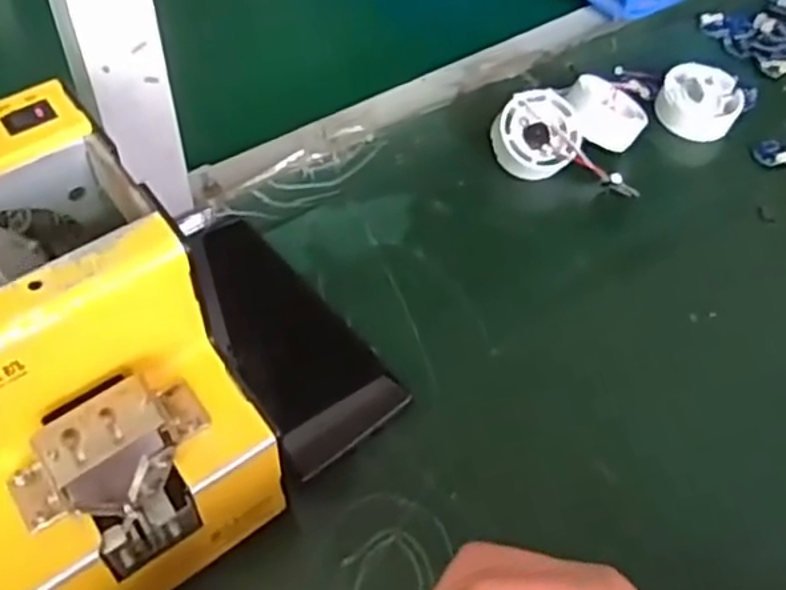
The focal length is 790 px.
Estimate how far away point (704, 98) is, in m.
0.552
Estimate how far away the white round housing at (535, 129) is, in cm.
52.9
